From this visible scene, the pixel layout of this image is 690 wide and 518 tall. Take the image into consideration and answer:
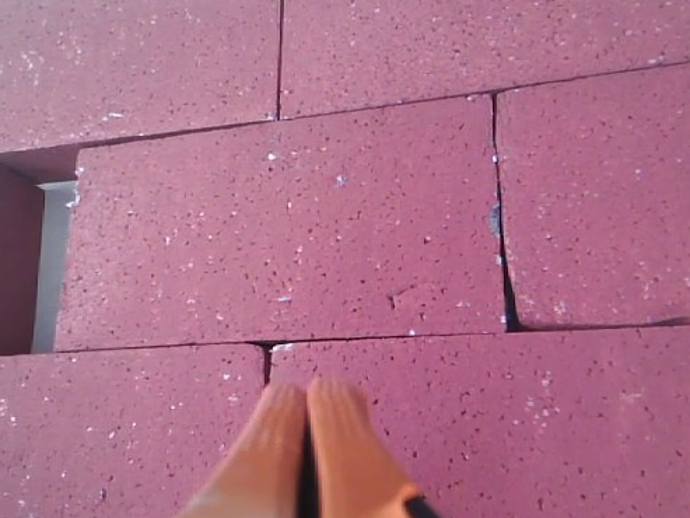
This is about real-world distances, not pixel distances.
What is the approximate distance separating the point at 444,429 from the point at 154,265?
6.84 inches

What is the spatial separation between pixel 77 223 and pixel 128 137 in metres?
0.06

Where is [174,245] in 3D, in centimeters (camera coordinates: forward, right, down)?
(36.7, -9.2, -0.7)

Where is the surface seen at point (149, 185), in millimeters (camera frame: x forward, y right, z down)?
(382, -110, -41)

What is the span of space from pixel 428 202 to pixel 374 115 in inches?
2.24

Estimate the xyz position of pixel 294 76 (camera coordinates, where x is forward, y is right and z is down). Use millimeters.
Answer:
(374, -28, -100)

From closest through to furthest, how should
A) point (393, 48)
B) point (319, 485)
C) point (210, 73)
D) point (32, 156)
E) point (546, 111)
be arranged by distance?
point (319, 485)
point (546, 111)
point (393, 48)
point (210, 73)
point (32, 156)

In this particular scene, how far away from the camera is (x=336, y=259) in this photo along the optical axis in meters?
0.34

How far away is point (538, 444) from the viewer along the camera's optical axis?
29.3cm

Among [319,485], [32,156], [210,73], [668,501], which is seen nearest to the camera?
[319,485]

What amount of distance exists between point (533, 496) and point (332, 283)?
0.420 feet

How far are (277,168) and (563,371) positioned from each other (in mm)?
172

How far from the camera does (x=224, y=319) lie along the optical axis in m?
0.35

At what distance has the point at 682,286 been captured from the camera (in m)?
0.29

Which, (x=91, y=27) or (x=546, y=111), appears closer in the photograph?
(x=546, y=111)

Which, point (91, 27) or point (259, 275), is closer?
point (259, 275)

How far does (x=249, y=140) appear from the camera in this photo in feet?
1.22

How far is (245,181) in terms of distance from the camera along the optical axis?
36.6cm

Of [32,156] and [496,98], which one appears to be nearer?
[496,98]

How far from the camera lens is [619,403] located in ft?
0.95

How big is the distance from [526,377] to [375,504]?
23.5 centimetres

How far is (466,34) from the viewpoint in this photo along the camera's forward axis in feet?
1.16

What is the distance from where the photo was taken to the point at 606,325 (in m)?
0.30
